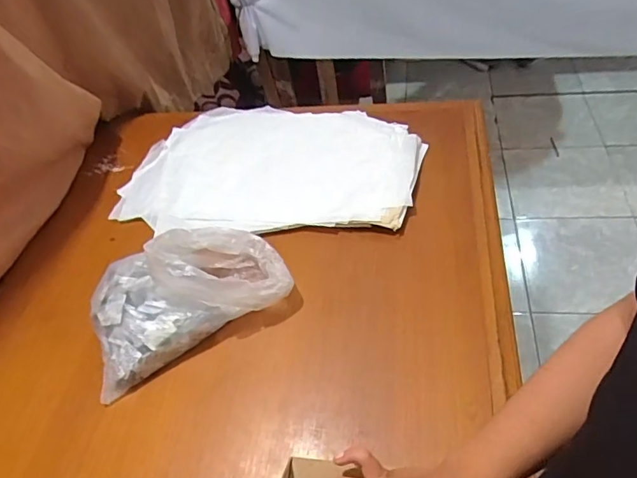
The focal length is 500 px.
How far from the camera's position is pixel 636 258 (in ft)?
5.163

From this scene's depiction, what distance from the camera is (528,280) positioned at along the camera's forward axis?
5.164 ft

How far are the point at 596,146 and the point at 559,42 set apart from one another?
3.282 feet

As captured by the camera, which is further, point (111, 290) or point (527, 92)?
point (527, 92)

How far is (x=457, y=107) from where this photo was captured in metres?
0.970

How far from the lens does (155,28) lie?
3.765ft

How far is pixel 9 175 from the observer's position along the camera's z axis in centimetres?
80.8

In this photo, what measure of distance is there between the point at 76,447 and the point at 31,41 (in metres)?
0.675

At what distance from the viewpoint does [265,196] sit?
0.816 m

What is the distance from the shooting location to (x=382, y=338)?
0.647 meters

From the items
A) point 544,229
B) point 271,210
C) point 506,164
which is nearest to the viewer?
point 271,210

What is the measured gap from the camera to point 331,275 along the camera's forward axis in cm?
71.9

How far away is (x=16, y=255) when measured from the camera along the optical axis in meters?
0.850

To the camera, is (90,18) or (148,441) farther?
(90,18)

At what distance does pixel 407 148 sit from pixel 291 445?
0.524 metres

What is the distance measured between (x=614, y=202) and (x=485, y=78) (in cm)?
109.1

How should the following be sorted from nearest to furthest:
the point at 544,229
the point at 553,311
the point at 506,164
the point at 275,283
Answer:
the point at 275,283, the point at 553,311, the point at 544,229, the point at 506,164

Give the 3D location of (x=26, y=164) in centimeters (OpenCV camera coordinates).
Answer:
(-45.7, -11.8, 82.8)

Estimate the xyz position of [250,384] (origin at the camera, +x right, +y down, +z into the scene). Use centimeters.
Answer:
(-8.5, 18.2, 63.6)

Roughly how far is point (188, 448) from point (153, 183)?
19.24 inches

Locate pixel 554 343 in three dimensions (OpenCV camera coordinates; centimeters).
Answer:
(68.0, 30.0, 139.4)

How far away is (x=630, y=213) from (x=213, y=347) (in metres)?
1.647

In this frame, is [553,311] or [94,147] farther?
[553,311]
